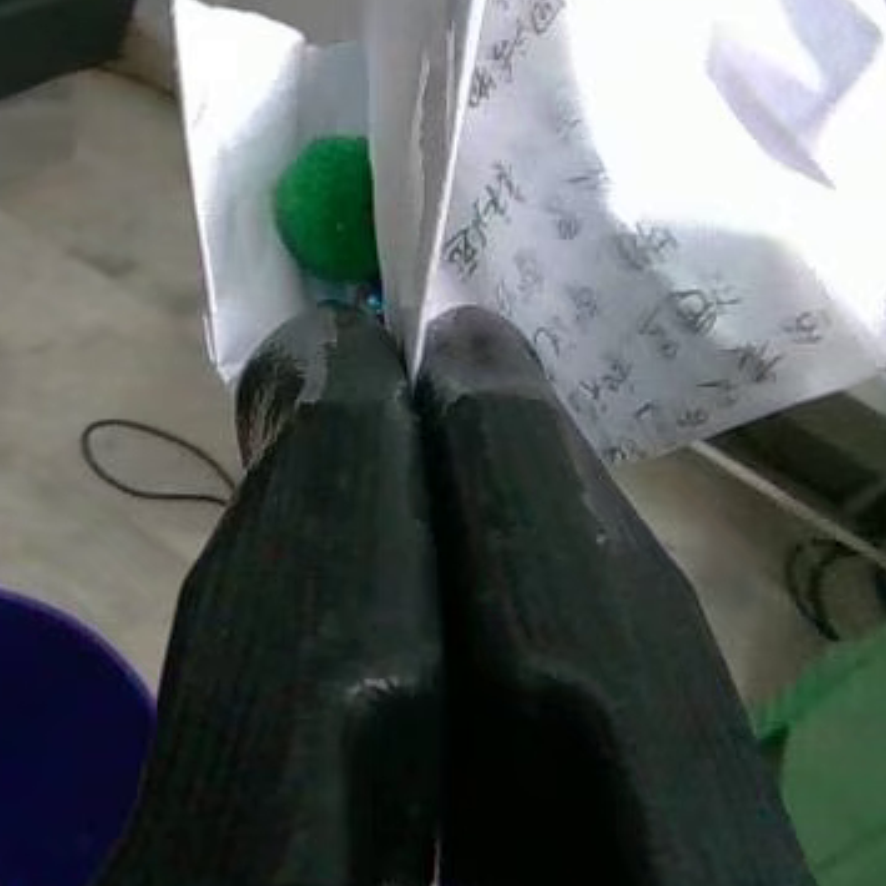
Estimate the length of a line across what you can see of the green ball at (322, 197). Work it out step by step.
Physical size ~ 1.7 cm
Edge pixels: (318, 138), (330, 280)
Apparent size = sqrt((330 - 318)**2 + (280 - 138)**2) = 143 px
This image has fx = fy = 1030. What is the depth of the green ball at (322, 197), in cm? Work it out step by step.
Distance from the camera = focal length * physical size / apparent size = 1030 * 1.7 / 143 = 12.2 cm
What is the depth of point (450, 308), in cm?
12.0
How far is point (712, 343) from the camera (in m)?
0.115
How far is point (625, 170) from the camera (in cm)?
11.1
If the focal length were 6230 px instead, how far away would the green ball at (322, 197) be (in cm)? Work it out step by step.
Distance from the camera = focal length * physical size / apparent size = 6230 * 1.7 / 143 = 74.1 cm
